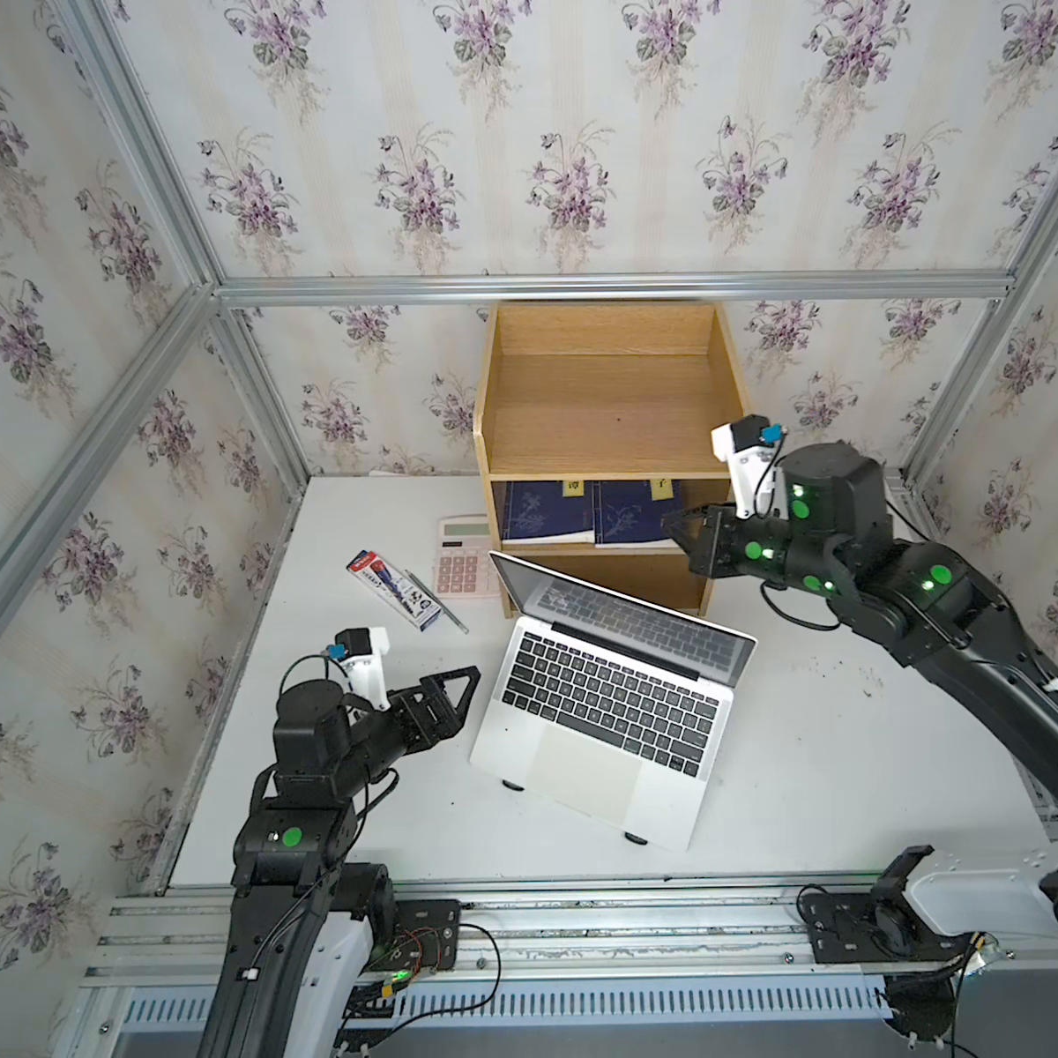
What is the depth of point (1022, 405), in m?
1.000
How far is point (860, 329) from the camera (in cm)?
105.7
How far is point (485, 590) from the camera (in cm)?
104.7
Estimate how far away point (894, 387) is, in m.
1.137
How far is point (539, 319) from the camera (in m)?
0.896
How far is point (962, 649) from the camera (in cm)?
43.6
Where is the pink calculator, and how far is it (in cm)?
(467, 565), 106.9 cm
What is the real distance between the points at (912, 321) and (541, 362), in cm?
61.6
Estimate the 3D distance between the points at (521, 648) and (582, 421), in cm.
31.8
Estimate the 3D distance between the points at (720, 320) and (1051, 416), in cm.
51.5
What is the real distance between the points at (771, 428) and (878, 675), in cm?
57.0
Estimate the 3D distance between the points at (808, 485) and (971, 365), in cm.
80.0
